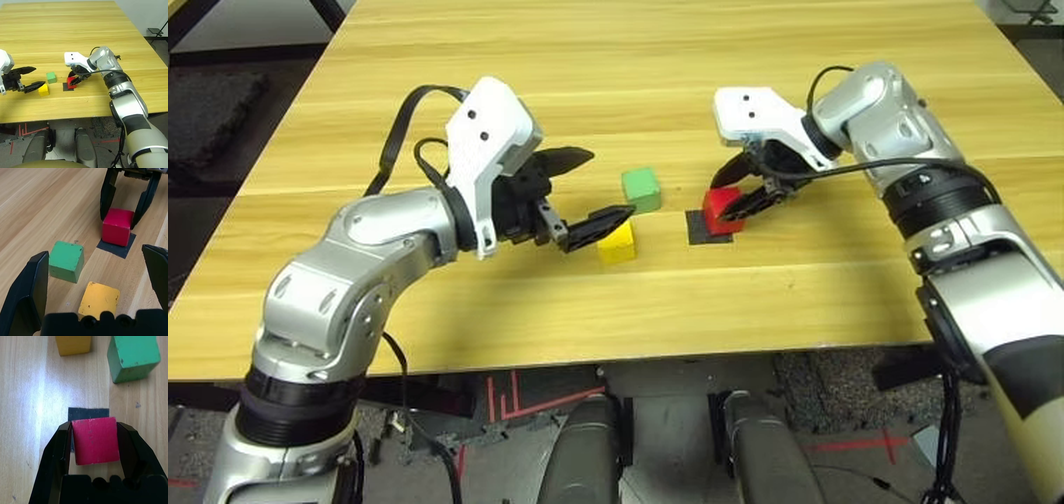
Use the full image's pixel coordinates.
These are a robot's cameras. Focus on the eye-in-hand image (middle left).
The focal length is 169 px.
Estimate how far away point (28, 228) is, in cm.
31.2
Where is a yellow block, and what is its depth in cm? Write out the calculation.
Location: (99, 299)
Edge pixels: (82, 298), (115, 310)
Size in the image = √((115 − 82)² + (310 − 298)²) = 35 px
Actual size ≈ 3.9 cm
Depth = focal length × actual size ÷ size in the image = 169 × 3.9 ÷ 35 = 18.8 cm
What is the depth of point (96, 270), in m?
0.251
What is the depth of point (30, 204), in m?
0.352
